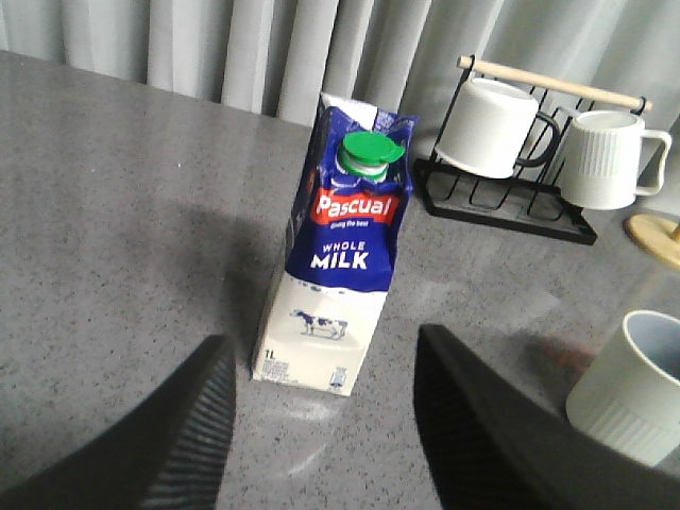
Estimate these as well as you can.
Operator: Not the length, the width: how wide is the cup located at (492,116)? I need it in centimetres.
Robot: ~12.9 cm.
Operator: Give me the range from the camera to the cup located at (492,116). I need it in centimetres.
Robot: ~56.8 cm.
